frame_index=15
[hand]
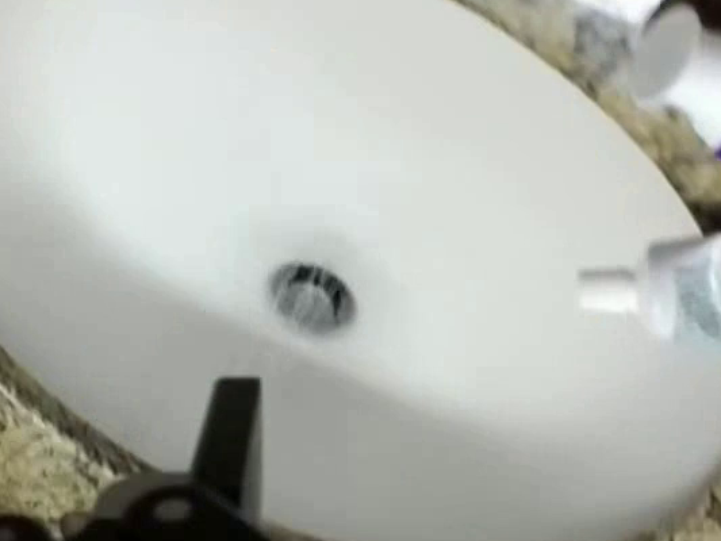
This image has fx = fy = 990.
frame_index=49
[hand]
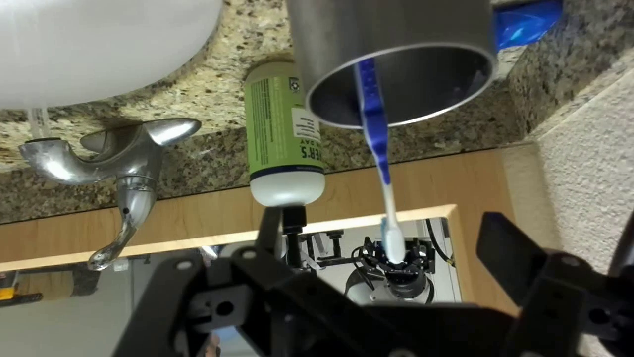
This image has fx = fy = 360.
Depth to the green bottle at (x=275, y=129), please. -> Looking through the camera, the green bottle at (x=275, y=129) is about 31.0 cm away.
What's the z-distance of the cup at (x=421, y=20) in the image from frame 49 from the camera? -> The cup at (x=421, y=20) in the image from frame 49 is at a depth of 12.4 cm.
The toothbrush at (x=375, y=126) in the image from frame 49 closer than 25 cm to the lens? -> Yes.
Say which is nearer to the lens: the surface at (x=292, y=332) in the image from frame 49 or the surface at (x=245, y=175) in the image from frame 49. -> Between the surface at (x=292, y=332) in the image from frame 49 and the surface at (x=245, y=175) in the image from frame 49, the one closer to the camera is the surface at (x=292, y=332) in the image from frame 49.
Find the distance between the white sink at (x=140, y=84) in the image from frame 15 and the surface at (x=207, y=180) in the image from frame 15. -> In the real scene, the white sink at (x=140, y=84) in the image from frame 15 and the surface at (x=207, y=180) in the image from frame 15 are separated by 5.0 cm, point to point.
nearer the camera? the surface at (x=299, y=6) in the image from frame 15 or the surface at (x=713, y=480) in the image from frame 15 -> Out of the surface at (x=299, y=6) in the image from frame 15 and the surface at (x=713, y=480) in the image from frame 15, closest to the camera is the surface at (x=299, y=6) in the image from frame 15.
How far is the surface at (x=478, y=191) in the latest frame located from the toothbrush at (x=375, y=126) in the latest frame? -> The straight-line distance between the surface at (x=478, y=191) in the latest frame and the toothbrush at (x=375, y=126) in the latest frame is 27.7 cm.
